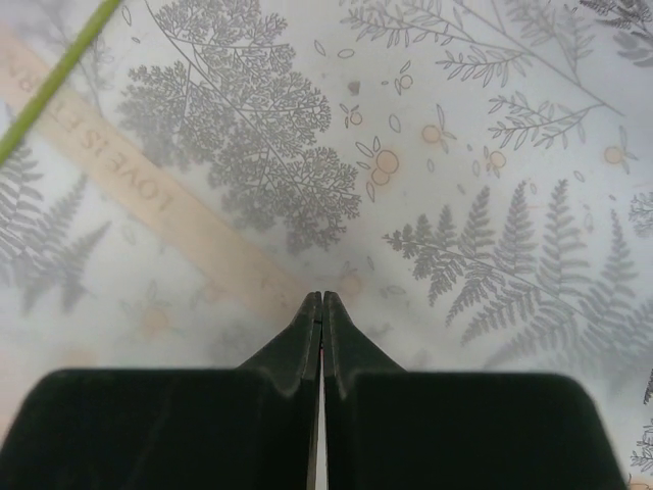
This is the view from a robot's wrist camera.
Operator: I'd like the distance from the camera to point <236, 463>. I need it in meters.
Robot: The camera is 0.030 meters from point <236, 463>.
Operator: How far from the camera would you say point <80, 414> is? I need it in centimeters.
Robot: I'd say 3.1 centimeters.
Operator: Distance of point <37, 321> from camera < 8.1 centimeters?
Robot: No
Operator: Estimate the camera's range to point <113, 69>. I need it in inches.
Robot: That's 7.1 inches.
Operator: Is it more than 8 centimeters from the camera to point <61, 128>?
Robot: Yes
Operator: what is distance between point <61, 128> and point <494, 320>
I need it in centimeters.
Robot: ~22.2 centimeters
